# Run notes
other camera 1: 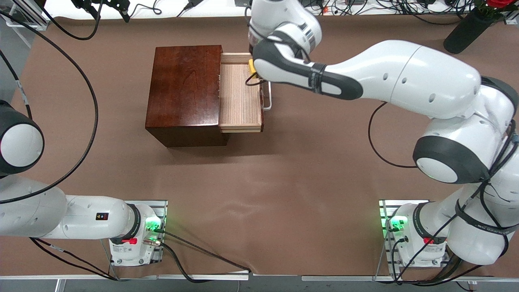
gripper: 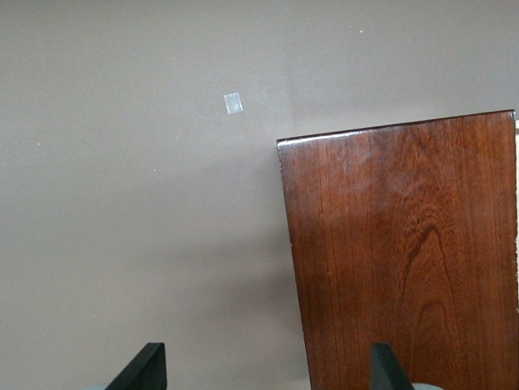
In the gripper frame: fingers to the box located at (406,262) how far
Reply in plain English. I'd put it at 26.4 centimeters.
